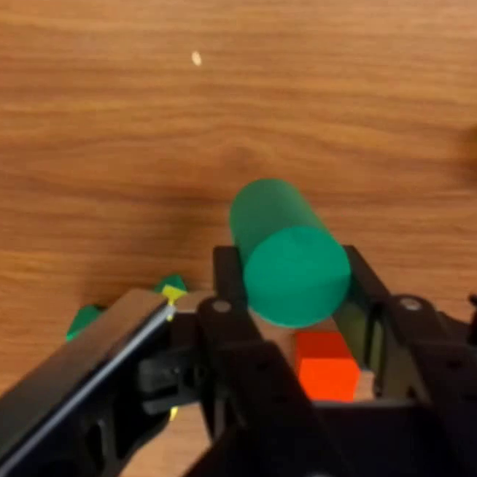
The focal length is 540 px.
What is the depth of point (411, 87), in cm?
24.5
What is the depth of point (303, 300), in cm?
14.7
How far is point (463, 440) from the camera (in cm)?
7.8
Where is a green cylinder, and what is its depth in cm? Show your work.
Pixel: (293, 257)
Opposite edges: (242, 263), (334, 240)
Apparent span = √((334 - 242)² + (263 - 240)²) = 95 px
Real span ≈ 2.6 cm
Distance from the camera = focal length · real span / apparent span = 540 · 2.6 / 95 = 14.8 cm
